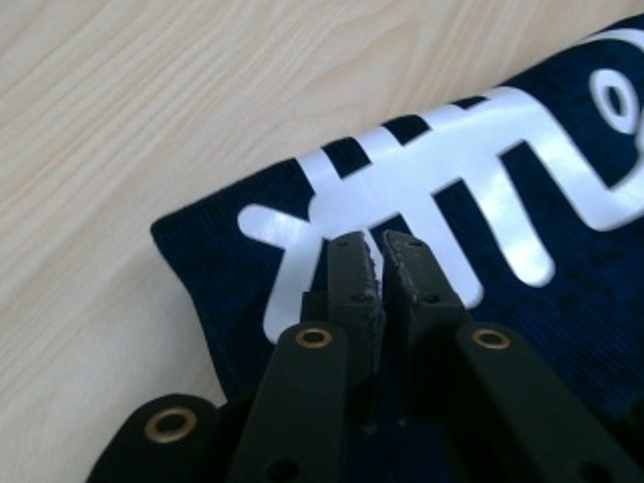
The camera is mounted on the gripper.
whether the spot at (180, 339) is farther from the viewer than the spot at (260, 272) Yes.
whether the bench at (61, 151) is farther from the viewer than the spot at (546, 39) No.
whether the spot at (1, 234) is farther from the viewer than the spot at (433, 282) Yes.
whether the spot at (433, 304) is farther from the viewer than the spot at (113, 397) No.
